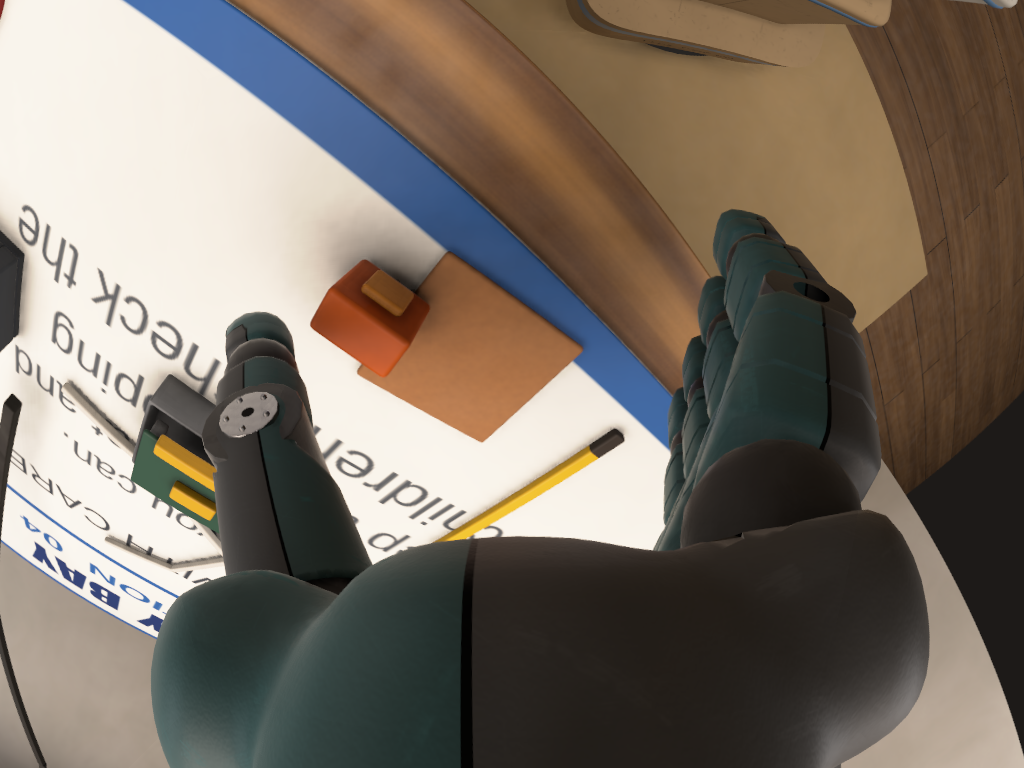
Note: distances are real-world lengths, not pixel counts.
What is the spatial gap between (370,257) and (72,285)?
0.227 meters

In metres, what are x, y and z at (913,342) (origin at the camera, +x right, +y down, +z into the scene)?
(1.584, -0.164, 1.277)

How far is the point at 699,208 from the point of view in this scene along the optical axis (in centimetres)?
98.3

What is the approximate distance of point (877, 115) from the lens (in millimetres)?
780

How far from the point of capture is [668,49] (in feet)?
2.407

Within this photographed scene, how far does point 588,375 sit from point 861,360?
0.667 feet

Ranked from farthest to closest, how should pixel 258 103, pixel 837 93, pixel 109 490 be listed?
pixel 837 93, pixel 109 490, pixel 258 103

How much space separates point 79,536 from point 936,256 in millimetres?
2303

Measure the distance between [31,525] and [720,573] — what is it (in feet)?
2.942

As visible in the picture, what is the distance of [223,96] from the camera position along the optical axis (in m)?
0.152

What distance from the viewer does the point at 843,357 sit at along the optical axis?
6.4 cm

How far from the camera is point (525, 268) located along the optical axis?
224 mm

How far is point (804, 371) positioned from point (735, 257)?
0.069 m

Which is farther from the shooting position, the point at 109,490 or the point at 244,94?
the point at 109,490

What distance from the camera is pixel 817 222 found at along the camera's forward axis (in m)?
0.995

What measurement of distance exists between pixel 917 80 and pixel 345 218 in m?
1.541

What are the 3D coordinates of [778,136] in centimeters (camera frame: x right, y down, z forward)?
(65.3, -60.6, 85.5)

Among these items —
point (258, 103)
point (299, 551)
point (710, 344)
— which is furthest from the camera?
point (258, 103)

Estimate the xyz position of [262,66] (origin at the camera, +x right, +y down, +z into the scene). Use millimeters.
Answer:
(-113, -144, 147)

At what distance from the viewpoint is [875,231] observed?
39.36 inches

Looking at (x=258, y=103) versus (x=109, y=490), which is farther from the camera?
(x=109, y=490)

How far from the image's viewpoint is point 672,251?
22.6 centimetres

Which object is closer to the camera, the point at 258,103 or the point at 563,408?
the point at 258,103
